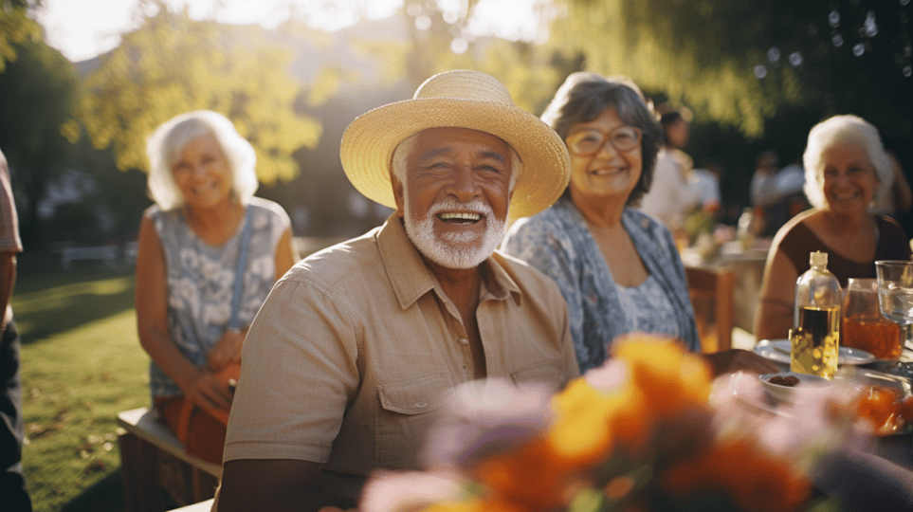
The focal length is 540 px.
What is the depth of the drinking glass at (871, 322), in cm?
206.2
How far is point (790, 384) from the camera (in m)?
1.506
